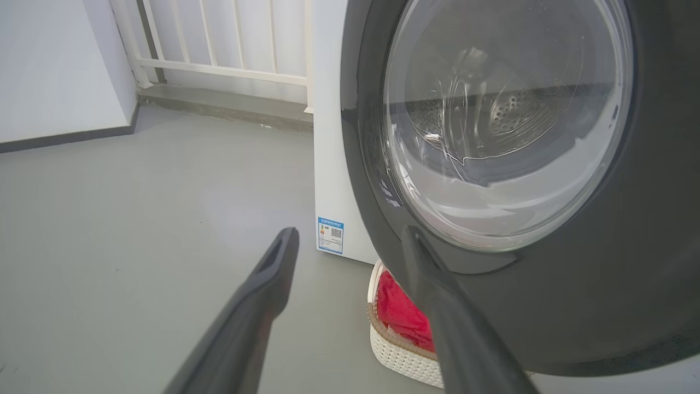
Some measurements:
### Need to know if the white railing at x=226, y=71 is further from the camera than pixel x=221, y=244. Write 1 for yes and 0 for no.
1

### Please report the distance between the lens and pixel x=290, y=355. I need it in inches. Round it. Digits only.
20

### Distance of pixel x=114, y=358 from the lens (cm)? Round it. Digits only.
48

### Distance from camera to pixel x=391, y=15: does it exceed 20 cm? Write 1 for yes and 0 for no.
1

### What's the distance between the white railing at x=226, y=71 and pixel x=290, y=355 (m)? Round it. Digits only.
1.45

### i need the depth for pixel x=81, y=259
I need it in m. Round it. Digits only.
0.67

